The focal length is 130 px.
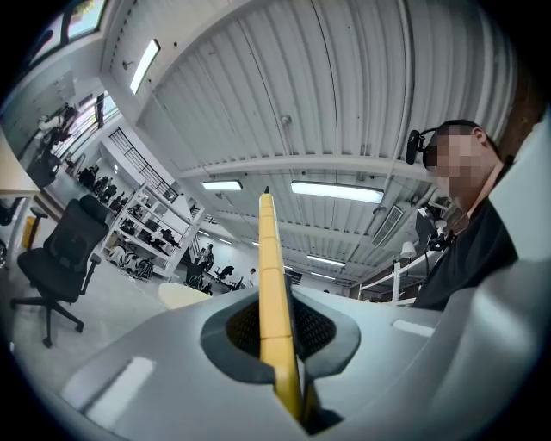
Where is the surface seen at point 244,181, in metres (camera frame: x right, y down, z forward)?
(-0.631, -0.817, 2.701)

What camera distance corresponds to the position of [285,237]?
4484mm

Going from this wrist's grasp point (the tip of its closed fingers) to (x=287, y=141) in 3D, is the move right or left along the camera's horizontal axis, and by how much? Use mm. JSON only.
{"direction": "right", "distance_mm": 181}

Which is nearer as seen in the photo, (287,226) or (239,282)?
(287,226)

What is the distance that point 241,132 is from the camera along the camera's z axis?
5.619ft

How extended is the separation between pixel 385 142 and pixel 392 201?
3.396 ft

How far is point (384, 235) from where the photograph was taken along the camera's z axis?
77.17 inches

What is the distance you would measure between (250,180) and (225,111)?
1378mm

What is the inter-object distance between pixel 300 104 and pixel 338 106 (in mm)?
413

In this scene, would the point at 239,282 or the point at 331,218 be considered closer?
the point at 331,218

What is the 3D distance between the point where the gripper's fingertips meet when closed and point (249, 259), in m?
6.84

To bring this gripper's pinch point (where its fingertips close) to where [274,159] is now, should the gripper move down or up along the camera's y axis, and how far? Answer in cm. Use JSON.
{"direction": "up", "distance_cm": 94.6}

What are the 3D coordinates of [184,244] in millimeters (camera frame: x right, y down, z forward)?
(-2807, 789, 3569)

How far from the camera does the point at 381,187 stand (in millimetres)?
1560

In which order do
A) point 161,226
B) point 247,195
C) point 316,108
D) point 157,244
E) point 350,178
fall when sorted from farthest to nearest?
point 161,226, point 157,244, point 247,195, point 350,178, point 316,108

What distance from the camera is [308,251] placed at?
4.88m

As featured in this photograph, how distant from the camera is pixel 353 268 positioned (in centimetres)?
455.0

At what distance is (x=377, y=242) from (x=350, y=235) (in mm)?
630

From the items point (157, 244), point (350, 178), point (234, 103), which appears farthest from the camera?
point (157, 244)

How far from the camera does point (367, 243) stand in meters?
2.55

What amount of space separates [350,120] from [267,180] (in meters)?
1.70

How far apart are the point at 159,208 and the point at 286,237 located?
28.809 ft

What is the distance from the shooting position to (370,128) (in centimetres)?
106.6

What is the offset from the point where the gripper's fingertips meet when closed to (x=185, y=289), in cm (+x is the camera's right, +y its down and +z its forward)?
(-107.1, 79.7, 115.6)

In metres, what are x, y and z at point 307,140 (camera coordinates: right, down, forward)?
(0.437, -1.021, 1.513)

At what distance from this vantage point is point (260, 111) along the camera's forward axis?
1362 millimetres

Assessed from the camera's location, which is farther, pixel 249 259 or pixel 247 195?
pixel 249 259
